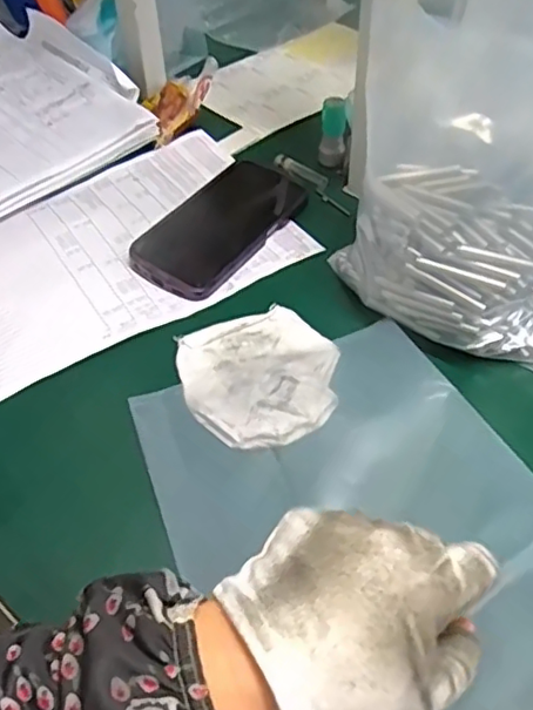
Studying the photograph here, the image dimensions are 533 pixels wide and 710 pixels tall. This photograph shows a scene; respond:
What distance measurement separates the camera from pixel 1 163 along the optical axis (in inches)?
24.01

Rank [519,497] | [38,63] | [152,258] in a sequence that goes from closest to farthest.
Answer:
1. [519,497]
2. [152,258]
3. [38,63]

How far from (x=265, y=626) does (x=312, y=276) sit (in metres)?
0.35

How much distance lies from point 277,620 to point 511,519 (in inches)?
5.41

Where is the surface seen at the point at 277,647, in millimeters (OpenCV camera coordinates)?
(4, 104, 231)

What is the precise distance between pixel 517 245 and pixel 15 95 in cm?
54.2

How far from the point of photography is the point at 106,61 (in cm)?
70.9

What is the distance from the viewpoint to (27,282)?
0.53 meters

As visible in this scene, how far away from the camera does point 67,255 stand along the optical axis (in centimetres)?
55.2

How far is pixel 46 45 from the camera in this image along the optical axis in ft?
2.54

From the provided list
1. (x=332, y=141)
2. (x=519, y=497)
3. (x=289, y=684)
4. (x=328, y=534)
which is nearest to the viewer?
(x=289, y=684)

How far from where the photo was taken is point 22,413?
17.64 inches

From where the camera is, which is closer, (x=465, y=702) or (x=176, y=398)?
(x=465, y=702)

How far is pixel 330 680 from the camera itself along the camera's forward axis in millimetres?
230

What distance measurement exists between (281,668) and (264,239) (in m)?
0.40

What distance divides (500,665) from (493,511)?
2.85 inches

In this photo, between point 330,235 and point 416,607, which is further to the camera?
point 330,235

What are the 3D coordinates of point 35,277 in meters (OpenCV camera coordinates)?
(-0.186, -0.062, 0.533)

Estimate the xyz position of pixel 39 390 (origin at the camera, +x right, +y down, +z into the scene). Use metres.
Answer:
(-0.160, 0.025, 0.462)

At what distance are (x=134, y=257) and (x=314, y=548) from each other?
1.141ft

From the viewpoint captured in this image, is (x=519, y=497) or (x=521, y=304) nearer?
(x=519, y=497)

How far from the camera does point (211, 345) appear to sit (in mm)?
482

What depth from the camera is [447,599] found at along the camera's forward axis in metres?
0.24
